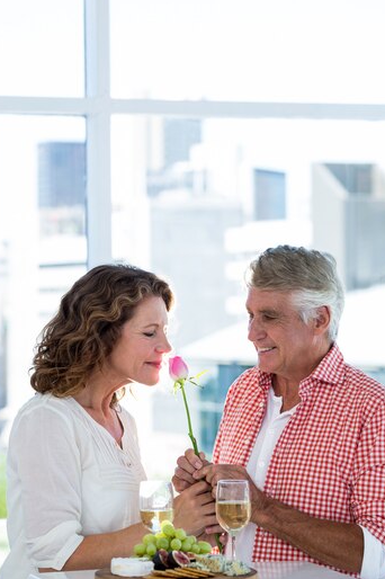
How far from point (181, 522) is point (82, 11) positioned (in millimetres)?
2196

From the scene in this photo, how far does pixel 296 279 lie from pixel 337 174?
5.00 ft

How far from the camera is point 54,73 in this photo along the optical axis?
4.43 metres

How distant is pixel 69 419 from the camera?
303 cm

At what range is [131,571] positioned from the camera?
253 cm

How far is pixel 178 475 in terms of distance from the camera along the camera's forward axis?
3.20m

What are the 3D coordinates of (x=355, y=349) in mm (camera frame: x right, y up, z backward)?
(647, -240, -4774)

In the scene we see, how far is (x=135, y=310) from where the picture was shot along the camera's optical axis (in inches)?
126

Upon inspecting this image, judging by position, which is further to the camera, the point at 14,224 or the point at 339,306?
the point at 14,224

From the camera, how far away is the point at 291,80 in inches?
185

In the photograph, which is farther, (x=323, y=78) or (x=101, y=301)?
(x=323, y=78)

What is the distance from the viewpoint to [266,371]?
3.32m

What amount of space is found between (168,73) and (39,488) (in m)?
2.14

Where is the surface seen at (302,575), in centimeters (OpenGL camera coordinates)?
(26, -67, -281)

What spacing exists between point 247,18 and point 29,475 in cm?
237

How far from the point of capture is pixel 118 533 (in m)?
2.91

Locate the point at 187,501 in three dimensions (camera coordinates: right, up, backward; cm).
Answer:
(-1, -54, -306)

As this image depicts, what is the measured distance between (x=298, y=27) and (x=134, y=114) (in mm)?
764

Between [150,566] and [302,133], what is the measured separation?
2533 mm

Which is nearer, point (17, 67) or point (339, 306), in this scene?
point (339, 306)

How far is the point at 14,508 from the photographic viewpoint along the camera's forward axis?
3.02m
